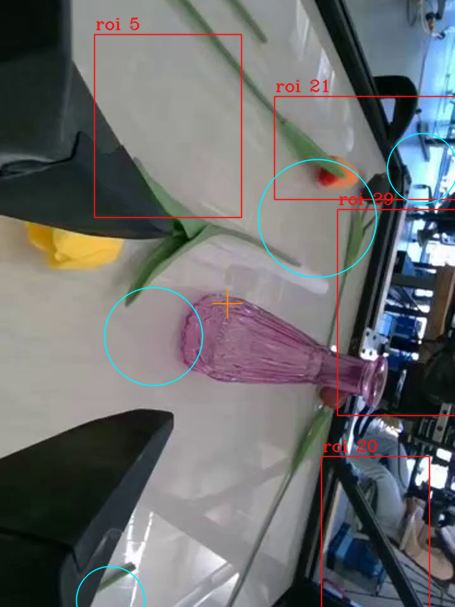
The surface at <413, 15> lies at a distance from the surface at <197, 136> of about 379.2 cm.
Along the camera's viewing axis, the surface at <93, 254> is 20.8 cm out.
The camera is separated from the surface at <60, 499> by 7.0 cm.
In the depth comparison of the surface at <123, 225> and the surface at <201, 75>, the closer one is the surface at <123, 225>.
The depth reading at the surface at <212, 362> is 31.6 cm.
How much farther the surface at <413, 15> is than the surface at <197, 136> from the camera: 278.1 cm.
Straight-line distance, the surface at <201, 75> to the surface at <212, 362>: 21.2 cm.
